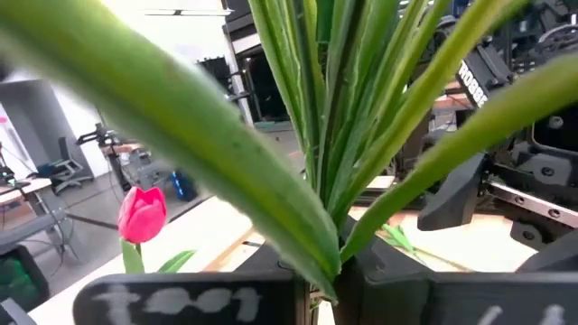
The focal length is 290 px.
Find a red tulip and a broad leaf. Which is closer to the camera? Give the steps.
Red tulip: at (143, 208), depth: about 23.6 cm
Broad leaf: at (157, 97), depth: about 4.6 cm
Compare the depths: 4.6 < 23.6
Closer to the camera: broad leaf
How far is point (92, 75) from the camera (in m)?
0.042
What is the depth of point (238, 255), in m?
0.674
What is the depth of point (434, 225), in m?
0.190
